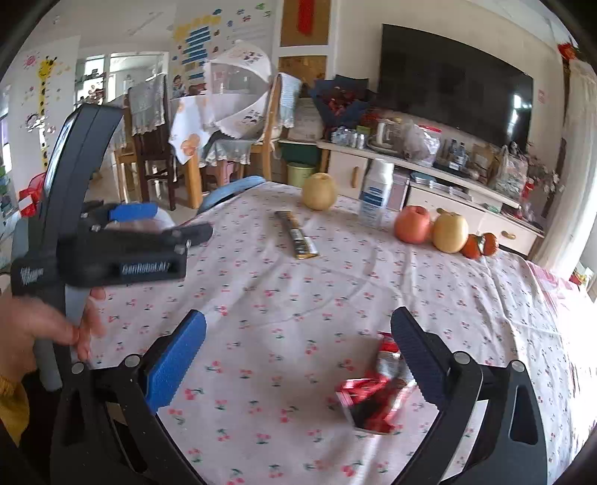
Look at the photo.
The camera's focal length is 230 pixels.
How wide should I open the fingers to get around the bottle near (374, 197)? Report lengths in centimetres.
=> 5.3 centimetres.
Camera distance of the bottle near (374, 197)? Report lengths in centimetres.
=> 41.8 centimetres.
